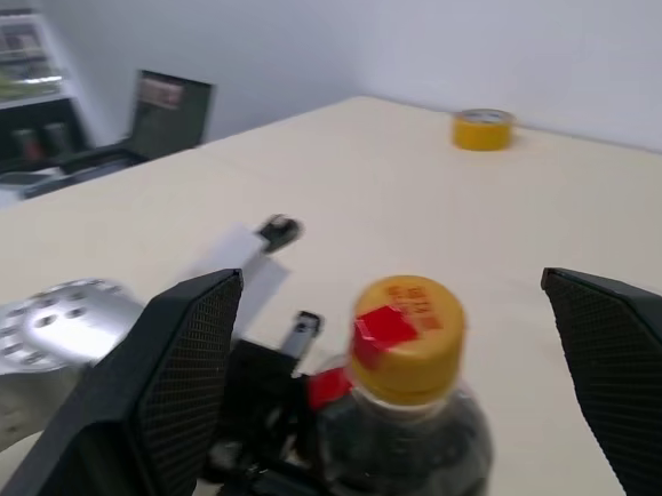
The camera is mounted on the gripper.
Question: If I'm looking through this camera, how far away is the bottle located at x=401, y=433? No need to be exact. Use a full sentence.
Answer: The camera is separated from the bottle located at x=401, y=433 by 13cm.

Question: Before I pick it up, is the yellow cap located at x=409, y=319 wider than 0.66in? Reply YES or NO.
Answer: YES.

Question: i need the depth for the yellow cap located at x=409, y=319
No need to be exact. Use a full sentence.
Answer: The camera is separated from the yellow cap located at x=409, y=319 by 12cm.

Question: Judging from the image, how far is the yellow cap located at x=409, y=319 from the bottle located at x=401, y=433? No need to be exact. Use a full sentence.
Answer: The vector from the yellow cap located at x=409, y=319 to the bottle located at x=401, y=433 has a length of 3cm.

